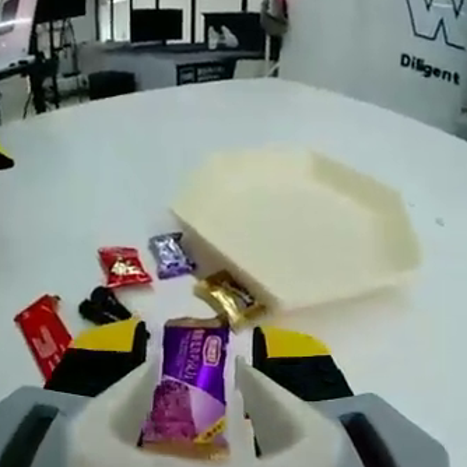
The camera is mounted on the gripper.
Horizontal direction for moving the purple packet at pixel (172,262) to the cream hexagonal tray at pixel (304,227)? (left/right)
right
Assuming the camera doesn't move, which way should the small red candy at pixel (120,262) be pushed sideways so it sits in the horizontal centre of the image?
right
width of the small red candy more than 0.012 meters?
yep
